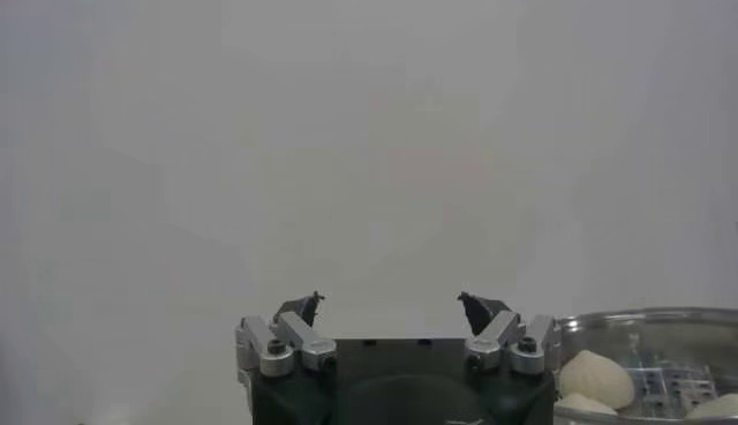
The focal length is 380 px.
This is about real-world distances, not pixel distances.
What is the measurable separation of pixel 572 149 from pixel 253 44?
1.929ft

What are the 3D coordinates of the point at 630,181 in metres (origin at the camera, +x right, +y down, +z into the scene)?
(0.457, -0.057, 0.663)

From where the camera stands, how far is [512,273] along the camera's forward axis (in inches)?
26.07

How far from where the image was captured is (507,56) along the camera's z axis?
0.66 m

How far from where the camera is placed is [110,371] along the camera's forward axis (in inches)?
26.09

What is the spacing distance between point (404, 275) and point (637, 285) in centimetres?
41.0

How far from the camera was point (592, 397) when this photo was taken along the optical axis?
39.9cm

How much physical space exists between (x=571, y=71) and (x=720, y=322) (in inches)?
17.64

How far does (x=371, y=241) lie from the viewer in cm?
66.3

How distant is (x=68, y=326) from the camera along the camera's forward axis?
2.173 ft

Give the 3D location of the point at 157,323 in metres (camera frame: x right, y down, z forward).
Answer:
(-0.376, 0.193, 0.663)

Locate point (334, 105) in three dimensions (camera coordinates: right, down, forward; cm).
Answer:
(-6.2, -18.8, 66.0)

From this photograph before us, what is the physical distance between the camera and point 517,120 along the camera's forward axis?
2.168ft

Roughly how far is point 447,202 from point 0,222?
30.84 inches

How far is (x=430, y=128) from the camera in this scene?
2.168 feet

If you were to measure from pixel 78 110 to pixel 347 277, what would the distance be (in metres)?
0.56

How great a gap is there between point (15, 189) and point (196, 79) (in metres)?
0.37

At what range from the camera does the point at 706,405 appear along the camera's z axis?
1.216 ft
